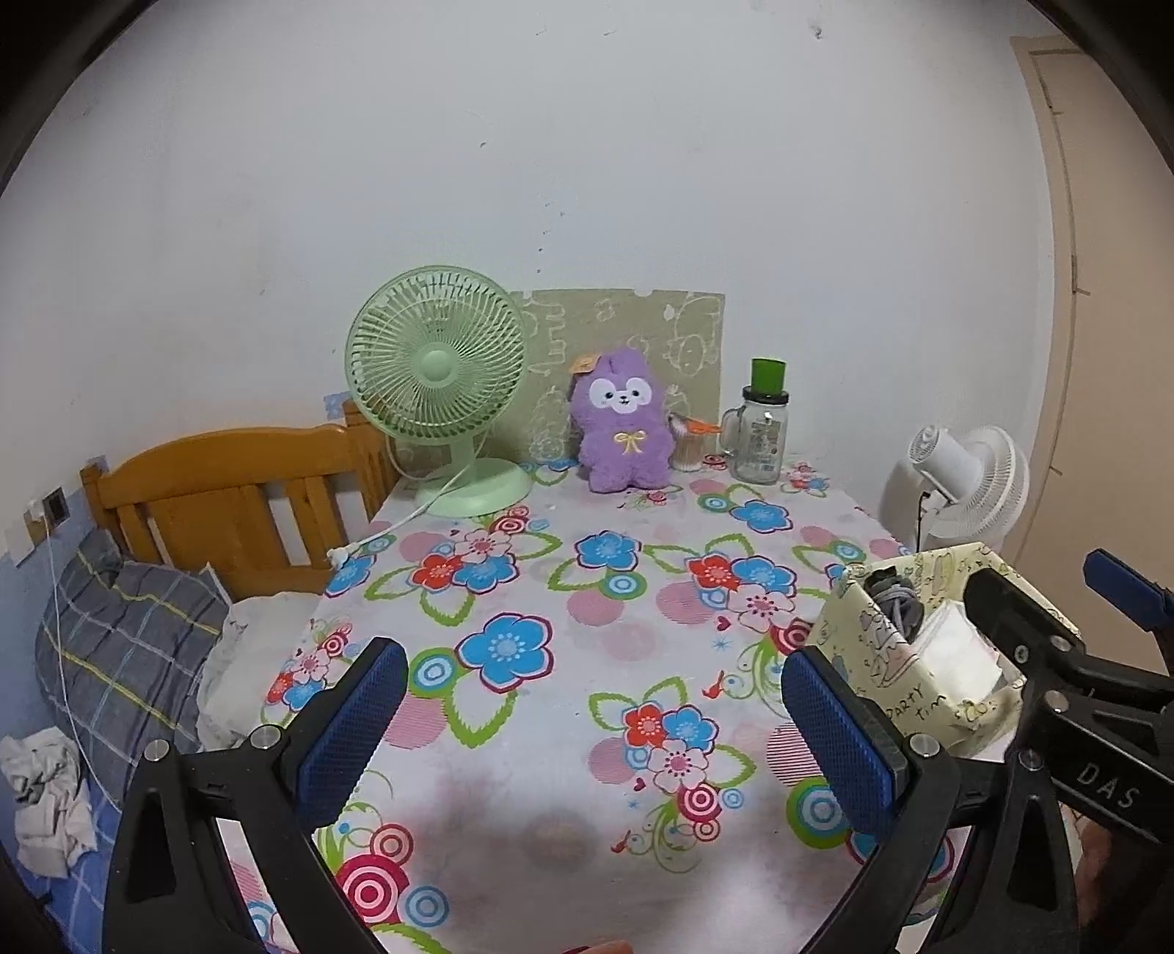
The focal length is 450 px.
From the image, the width of the purple plush toy is estimated at 5 inches.
The z-distance from the camera to the wooden bed headboard is 27 inches.
Weighing the green desk fan against the yellow patterned box for camera distance, the nearer is the yellow patterned box.
The distance separating the yellow patterned box at (x=853, y=634) and the green desk fan at (x=434, y=346) is roughly 19 inches.
